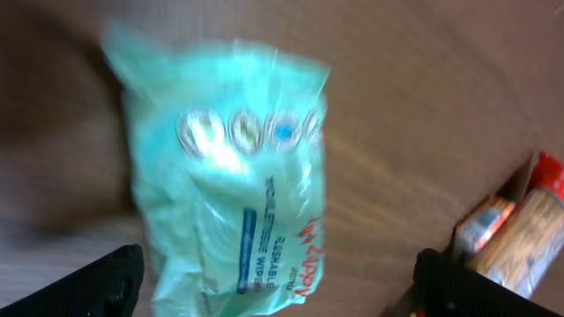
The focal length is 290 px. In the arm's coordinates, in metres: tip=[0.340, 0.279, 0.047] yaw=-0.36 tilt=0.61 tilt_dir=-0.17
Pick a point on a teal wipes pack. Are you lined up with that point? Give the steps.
Teal wipes pack: pixel (228, 176)
Spot straight below the gripper: (215, 199)
Gap right in the picture ≈ -0.005 m, after correcting for the viewing angle (in raw pixels, the point is right of the landing spot)
Gap up in the picture ≈ 0.023 m
Picture right, in the arm's axes = (cos(yaw), sin(yaw)) = (cos(-0.36), sin(-0.36)) = (0.936, -0.352)
Picture up, in the arm's axes = (-sin(yaw), cos(yaw)) = (0.352, 0.936)
Move = gap right · picture right + gap up · picture up = -0.005 · (0.936, -0.352) + 0.023 · (0.352, 0.936) = (0.003, 0.023) m
Target = tip + move = (0.340, 0.279) + (0.003, 0.023) = (0.343, 0.302) m
Distance to move = √(0.003² + 0.023²) = 0.023 m
Lined up (within 0.02 m)? 0.023 ≥ 0.02, so no
